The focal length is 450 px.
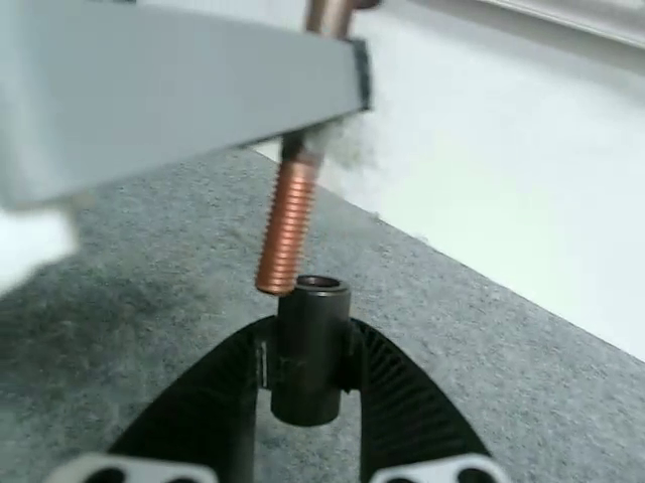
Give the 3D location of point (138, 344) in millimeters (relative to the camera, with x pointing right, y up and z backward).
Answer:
(-115, -61, -269)

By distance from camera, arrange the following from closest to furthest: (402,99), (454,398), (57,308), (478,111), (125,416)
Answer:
(125,416)
(57,308)
(454,398)
(478,111)
(402,99)

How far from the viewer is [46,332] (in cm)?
25.9

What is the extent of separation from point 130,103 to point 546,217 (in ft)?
1.396

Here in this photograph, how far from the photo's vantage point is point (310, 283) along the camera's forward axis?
12.5 centimetres

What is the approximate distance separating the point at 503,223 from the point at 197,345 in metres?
0.311

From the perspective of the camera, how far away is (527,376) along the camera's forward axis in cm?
34.7

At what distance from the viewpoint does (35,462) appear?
19.8 cm

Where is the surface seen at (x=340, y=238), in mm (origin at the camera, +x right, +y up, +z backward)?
(6, 3, -452)

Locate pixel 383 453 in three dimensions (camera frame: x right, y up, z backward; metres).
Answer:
(0.009, -0.038, -0.081)

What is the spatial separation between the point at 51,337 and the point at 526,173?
39.3 cm

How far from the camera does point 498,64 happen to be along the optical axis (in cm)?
40.8

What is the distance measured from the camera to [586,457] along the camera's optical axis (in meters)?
0.292

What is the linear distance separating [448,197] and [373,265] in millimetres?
114

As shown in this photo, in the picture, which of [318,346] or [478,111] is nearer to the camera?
[318,346]

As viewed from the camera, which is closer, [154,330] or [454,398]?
[154,330]

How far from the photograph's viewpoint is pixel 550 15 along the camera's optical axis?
36.0 cm

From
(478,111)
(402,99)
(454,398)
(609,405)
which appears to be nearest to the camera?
(454,398)

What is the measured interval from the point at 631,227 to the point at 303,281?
373 mm

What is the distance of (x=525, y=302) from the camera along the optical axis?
44.5cm

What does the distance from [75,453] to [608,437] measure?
327mm

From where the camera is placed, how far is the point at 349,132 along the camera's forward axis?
0.511 metres

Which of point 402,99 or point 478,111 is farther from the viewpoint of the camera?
point 402,99
